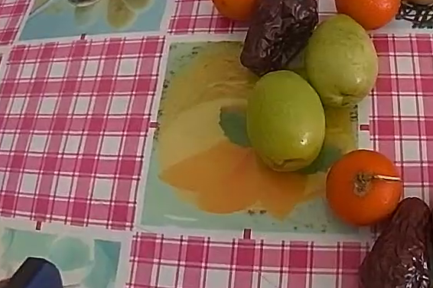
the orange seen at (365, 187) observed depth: 0.20m
